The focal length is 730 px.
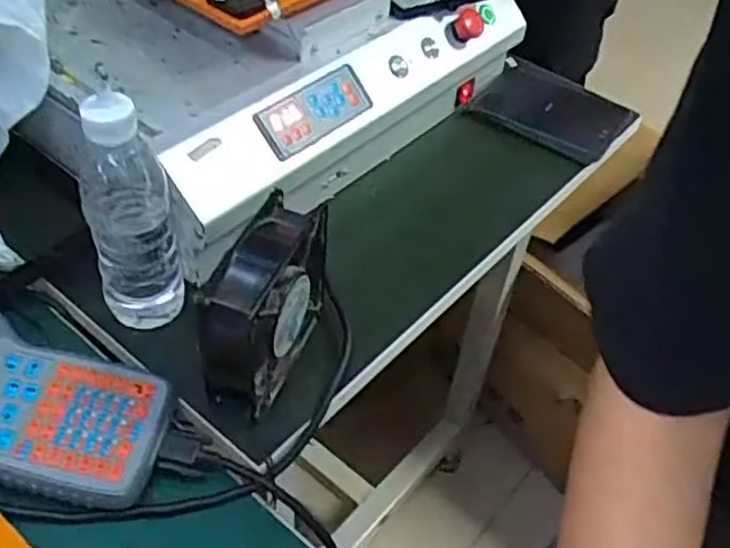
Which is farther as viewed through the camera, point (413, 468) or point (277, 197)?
point (413, 468)

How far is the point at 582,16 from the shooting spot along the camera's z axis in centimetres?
104.3

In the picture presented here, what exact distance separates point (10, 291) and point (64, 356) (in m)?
0.120

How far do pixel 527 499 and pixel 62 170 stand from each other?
3.230ft

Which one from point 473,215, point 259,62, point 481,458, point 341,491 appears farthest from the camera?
point 481,458

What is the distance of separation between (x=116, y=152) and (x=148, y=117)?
100 mm

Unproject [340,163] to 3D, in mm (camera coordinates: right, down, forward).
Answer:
(-22, -100, 654)

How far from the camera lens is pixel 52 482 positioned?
0.452 meters

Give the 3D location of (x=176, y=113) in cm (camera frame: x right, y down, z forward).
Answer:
(-14.5, -12.4, 56.1)

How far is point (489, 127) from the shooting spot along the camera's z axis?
2.597 ft

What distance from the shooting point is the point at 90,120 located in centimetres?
44.0

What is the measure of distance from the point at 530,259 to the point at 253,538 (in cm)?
62.5

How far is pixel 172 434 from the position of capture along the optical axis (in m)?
0.492

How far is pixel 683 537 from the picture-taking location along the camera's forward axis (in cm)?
31.9

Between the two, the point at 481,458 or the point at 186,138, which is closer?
the point at 186,138

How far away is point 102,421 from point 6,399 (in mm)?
64

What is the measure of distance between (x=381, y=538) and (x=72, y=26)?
0.934m

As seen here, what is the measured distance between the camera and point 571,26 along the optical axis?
1038 mm

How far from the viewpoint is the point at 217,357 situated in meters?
0.488

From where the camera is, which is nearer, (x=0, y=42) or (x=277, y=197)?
(x=277, y=197)

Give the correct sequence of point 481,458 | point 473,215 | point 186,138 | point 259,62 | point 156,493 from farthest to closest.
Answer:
point 481,458 > point 473,215 > point 259,62 > point 186,138 > point 156,493

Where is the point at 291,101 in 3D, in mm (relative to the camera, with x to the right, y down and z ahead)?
(-60, -140, 591)

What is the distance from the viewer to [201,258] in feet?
1.814
